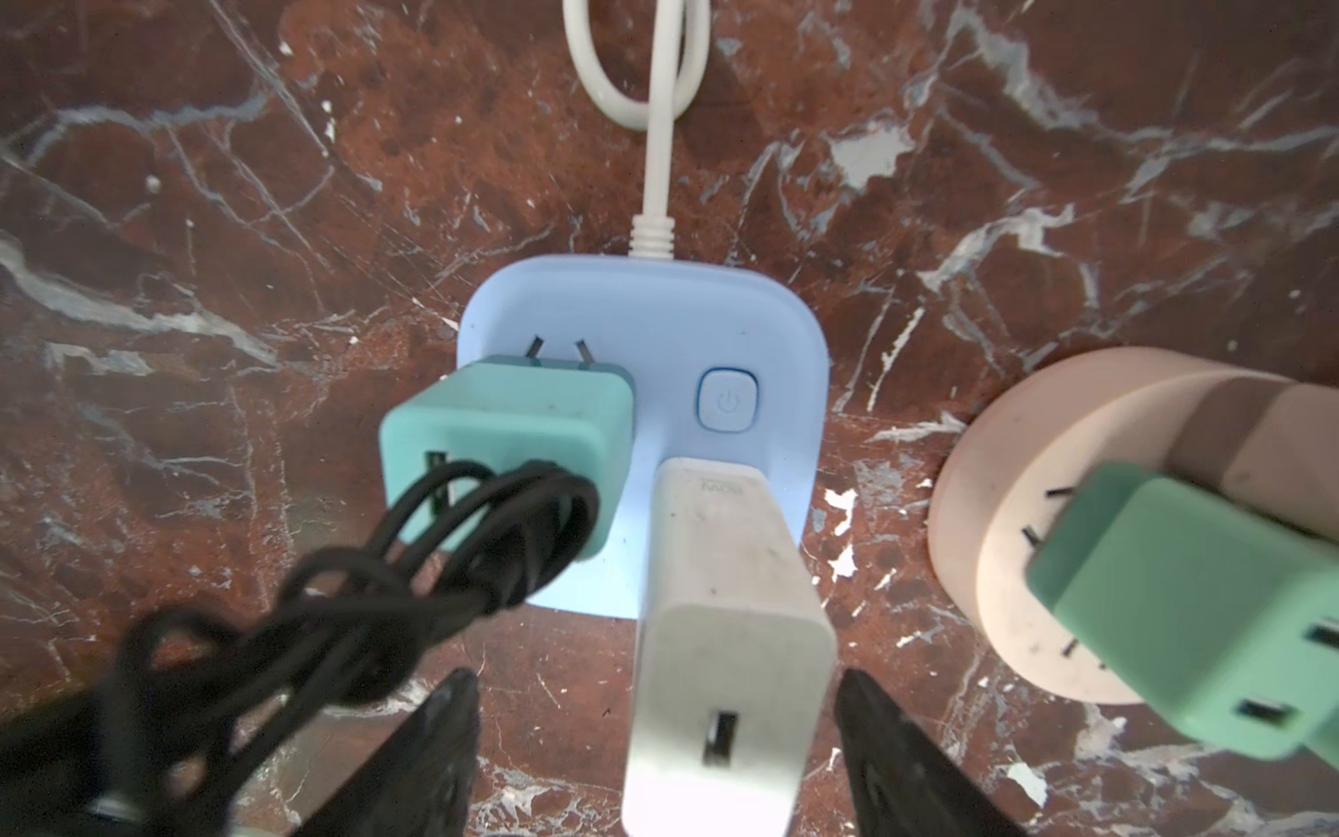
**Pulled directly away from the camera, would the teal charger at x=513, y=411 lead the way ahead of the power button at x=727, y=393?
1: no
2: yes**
1

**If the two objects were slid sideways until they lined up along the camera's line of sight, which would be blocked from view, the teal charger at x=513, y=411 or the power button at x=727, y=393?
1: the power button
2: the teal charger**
1

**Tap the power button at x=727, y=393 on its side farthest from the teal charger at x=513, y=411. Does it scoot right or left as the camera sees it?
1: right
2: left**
2

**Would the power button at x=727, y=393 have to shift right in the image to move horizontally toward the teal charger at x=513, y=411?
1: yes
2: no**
2

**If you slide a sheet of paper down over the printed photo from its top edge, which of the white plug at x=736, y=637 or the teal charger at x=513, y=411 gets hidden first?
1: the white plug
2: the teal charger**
2

